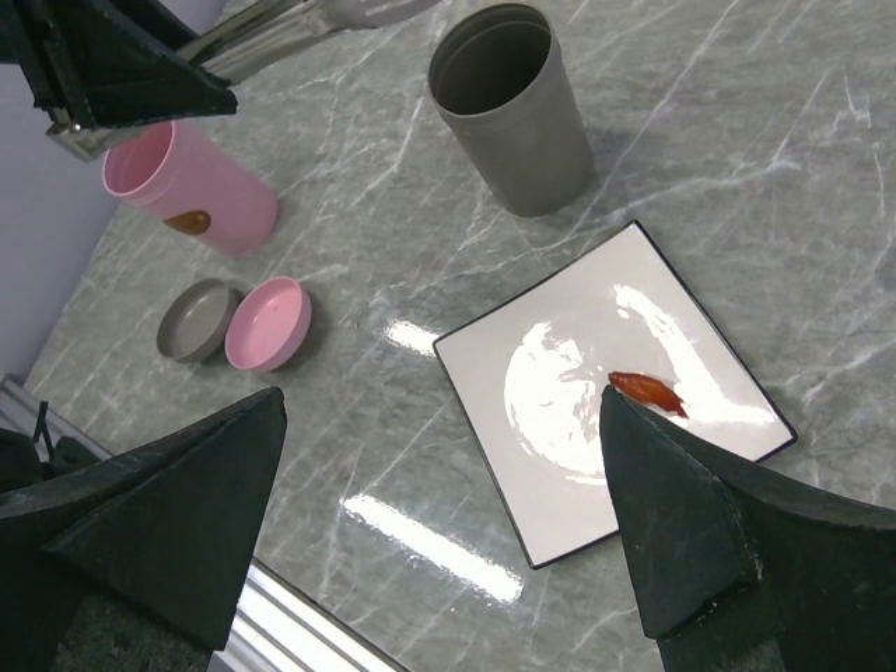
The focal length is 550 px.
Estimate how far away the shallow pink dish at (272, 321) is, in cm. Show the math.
Real size ~ 11.3 cm
Edge pixels: (240, 369), (298, 282)
Size in pixels = sqrt((298 - 240)**2 + (369 - 282)**2) = 105 px
Distance from the camera = focal length * real size / size in pixels = 550 * 11.3 / 105 = 59.2 cm
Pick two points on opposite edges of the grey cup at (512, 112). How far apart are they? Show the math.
Real size ~ 9.6 cm
Edge pixels: (458, 137), (570, 87)
Size in pixels = sqrt((570 - 458)**2 + (137 - 87)**2) = 123 px
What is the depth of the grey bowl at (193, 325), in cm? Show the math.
Real size ~ 10.6 cm
Edge pixels: (180, 361), (213, 279)
Size in pixels = sqrt((213 - 180)**2 + (361 - 279)**2) = 88 px
Distance from the camera = focal length * real size / size in pixels = 550 * 10.6 / 88 = 66.2 cm
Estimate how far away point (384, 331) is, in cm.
56.9
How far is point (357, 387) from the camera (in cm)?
56.1
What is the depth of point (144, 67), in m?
0.309
